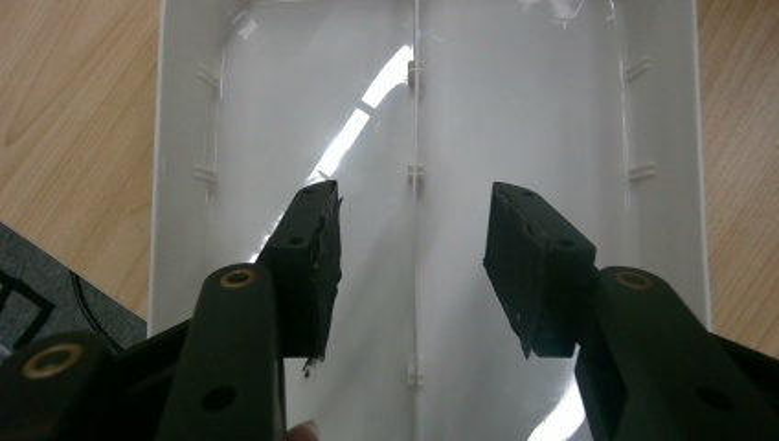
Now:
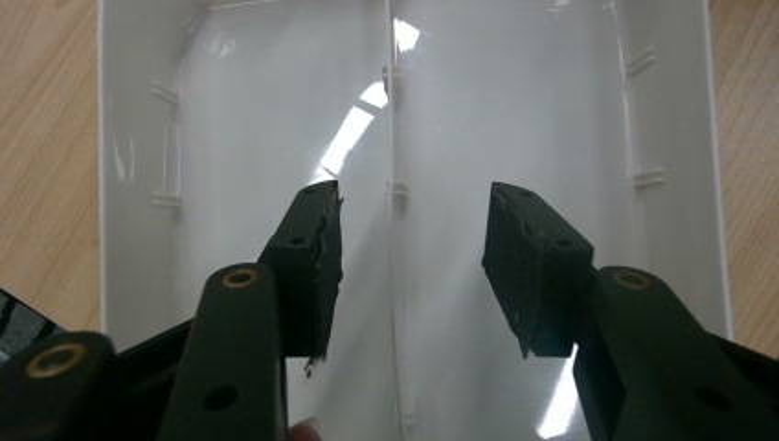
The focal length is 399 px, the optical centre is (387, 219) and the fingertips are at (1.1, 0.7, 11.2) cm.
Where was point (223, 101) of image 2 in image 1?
[259, 88]
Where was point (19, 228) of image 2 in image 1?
[63, 196]
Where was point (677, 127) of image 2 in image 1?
[668, 128]
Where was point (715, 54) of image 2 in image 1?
[703, 66]
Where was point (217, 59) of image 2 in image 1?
[255, 50]
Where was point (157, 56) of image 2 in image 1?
[203, 42]
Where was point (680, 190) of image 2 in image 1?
[669, 184]
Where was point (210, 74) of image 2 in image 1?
[248, 63]
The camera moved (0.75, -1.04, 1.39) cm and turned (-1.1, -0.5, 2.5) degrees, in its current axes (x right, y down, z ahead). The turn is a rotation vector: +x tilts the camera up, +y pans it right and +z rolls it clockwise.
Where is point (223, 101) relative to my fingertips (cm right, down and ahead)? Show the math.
Same point in image 1: (259, 88)
Lens distortion: small
Without the rotation = (259, 88) rotated by (1.1, 0.5, -2.5) degrees = (256, 86)
Parallax in x = 256 - 223 = 33 px
Pixels from centre = 256 - 387 = -131 px
Depth = (focal length * move right - pixels from centre * move ahead) / parallax = (399 * 0.75 - (-131) * 1.39) / 33 = (299.25 - (-182.09)) / 33 = 481.34 / 33 = 14.6 cm
Right of the camera = (x - centre x) * depth / focal length = (223 - 387) * 14.6 / 399 = -6.0 cm
Down from the camera = (y - centre y) * depth / focal length = (101 - 219) * 14.6 / 399 = -4.3 cm
From the fingertips = (right, down, depth) - fingertips = (-6.0, -4.3, 14.6) - (1.1, 0.7, 11.2) = (-7.1, -5.0, 3.4) cm
Between the fingers? no
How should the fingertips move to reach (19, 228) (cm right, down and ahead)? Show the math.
Same point in image 1: (63, 196)
Lens distortion: small
Without the rotation = (63, 196) rotated by (1.1, 0.5, -2.5) degrees = (68, 202)
Parallax in x = 68 - 19 = 49 px
Pixels from centre = 68 - 387 = -319 px
Depth = (focal length * move right - pixels from centre * move ahead) / parallax = (399 * 0.75 - (-319) * 1.39) / 49 = (299.25 - (-443.41)) / 49 = 742.66 / 49 = 15.2 cm
Right of the camera ≈ -14.2 cm
Down from the camera ≈ 0.3 cm
From the fingertips = (right, down, depth) - fingertips = (-14.2, 0.3, 15.2) - (1.1, 0.7, 11.2) = (-15.3, -0.4, 4.0) cm
Between the fingers? no
